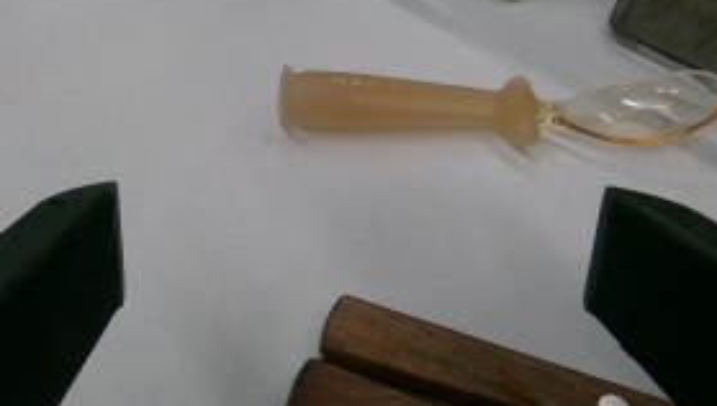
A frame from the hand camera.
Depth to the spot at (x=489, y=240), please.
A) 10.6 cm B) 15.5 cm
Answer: B
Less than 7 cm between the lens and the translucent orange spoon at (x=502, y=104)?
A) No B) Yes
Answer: A
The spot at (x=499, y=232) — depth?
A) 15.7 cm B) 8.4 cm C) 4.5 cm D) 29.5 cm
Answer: A
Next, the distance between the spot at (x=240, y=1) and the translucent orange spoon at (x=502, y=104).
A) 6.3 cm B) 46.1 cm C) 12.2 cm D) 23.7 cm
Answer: C
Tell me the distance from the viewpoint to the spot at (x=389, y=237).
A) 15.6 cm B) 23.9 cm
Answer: A
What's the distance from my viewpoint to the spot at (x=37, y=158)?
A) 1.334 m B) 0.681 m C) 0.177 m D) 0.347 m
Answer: C
